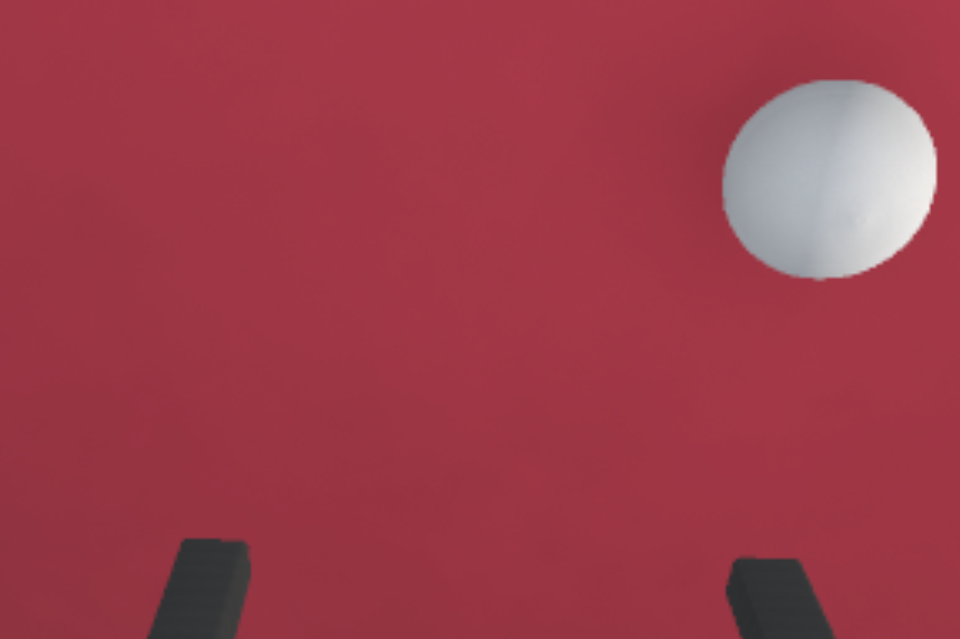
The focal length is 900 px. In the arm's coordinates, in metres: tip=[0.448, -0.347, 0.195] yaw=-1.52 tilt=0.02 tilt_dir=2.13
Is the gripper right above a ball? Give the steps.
Ball: pixel (831, 178)
Where the gripper would land: (481, 241)
Offset right in the picture ≈ 0.067 m
Offset up in the picture ≈ 0.036 m
Picture right, in the arm's axes = (cos(yaw), sin(yaw)) = (cos(-1.52), sin(-1.52)) = (0.051, -0.999)
Picture up, in the arm's axes = (-sin(yaw), cos(yaw)) = (0.999, 0.051)
Move = offset right × picture right + offset up × picture up = 0.067 × (0.051, -0.999) + 0.036 × (0.999, 0.051) = (0.039, -0.065) m
Goal = tip + move = (0.448, -0.347) + (0.039, -0.065) = (0.487, -0.412) m
Length of the move = √(0.039² + (-0.065)²) = 0.076 m
Lined up (within 0.02 m)? 0.076 ≥ 0.02, so no
